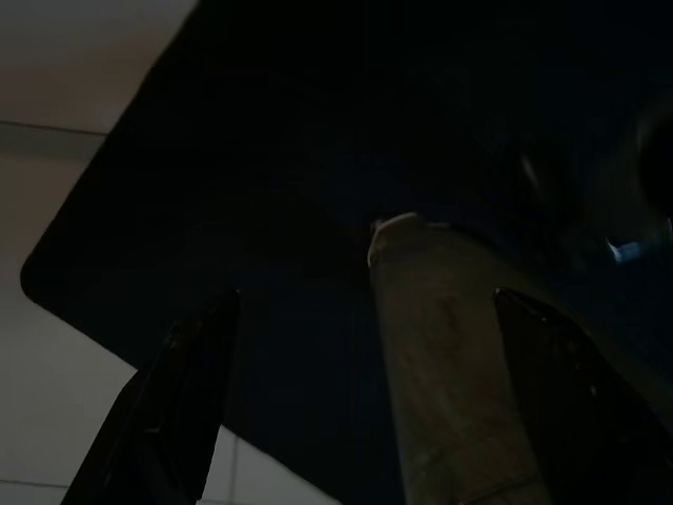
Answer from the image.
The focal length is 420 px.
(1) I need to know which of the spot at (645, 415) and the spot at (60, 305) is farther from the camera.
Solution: The spot at (60, 305)
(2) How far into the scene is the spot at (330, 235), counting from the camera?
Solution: Roughly 601 millimeters
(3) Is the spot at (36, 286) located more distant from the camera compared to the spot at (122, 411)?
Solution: Yes
